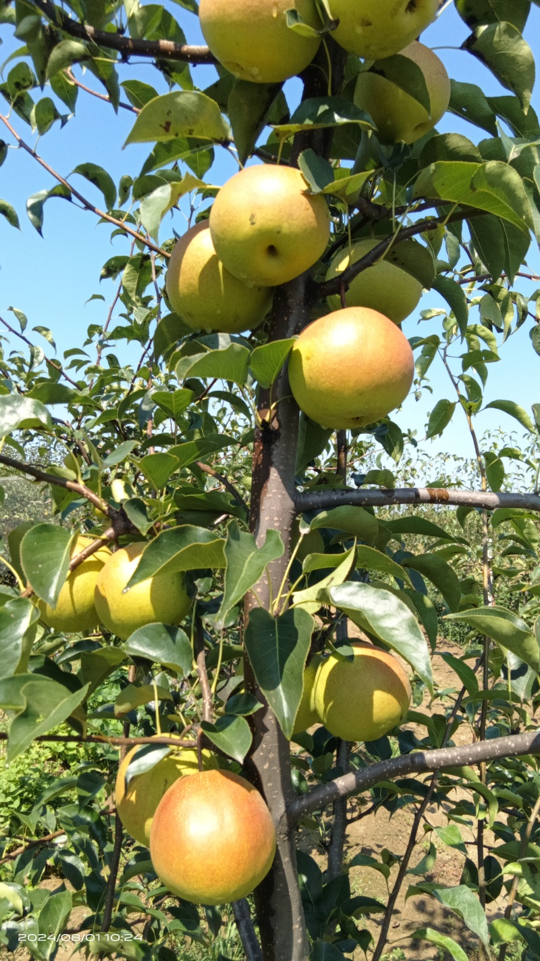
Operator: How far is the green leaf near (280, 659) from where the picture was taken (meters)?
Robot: around 0.464 m
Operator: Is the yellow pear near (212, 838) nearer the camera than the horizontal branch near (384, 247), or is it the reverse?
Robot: the yellow pear
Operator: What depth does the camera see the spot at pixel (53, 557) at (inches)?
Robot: around 20.1 in
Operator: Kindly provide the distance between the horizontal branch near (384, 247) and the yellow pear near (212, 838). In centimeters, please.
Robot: around 39.7 cm
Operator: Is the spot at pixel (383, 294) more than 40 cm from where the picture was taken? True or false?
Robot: true
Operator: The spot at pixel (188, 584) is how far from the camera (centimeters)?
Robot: around 57.2 cm
